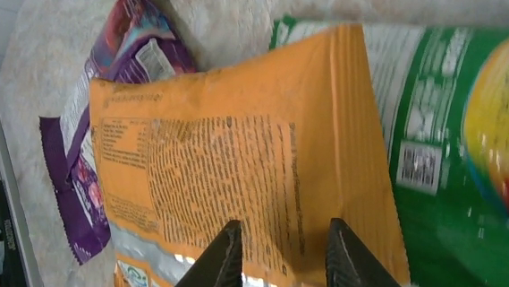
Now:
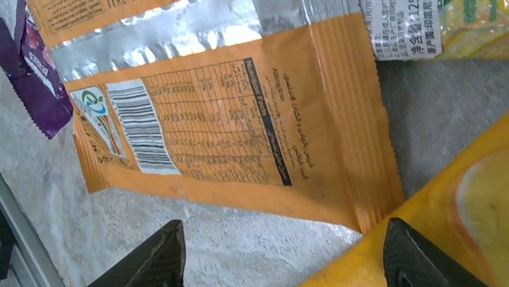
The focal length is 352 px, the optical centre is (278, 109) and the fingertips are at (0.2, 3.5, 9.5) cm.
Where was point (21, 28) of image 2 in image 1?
[74, 155]
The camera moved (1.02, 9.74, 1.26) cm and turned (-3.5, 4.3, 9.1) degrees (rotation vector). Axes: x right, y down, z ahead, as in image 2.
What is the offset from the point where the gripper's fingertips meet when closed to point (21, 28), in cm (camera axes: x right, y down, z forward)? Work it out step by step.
Match in image 1: (74, 155)
Lens distortion: small
Without the rotation = (74, 155) rotated by (3.5, -4.3, -9.1) degrees = (48, 170)
Shift in y = 170 - 28 = 142 px
Pixels from centre = 170 - 109 = 61 px
Depth = (focal length * move down - pixels from centre * move ahead) / shift = (352 * 9.74 - 61 * 1.26) / 142 = (3428.48 - 76.86) / 142 = 3351.62 / 142 = 23.6 cm
Right of the camera ~ -17.5 cm
Down from the camera ~ -5.6 cm
Offset = (right, down, depth) - fingertips = (-17.5, -5.6, 23.6) - (0.2, 3.5, 9.5) = (-17.7, -9.1, 14.1) cm
Would closing now pinch that exact spot? no
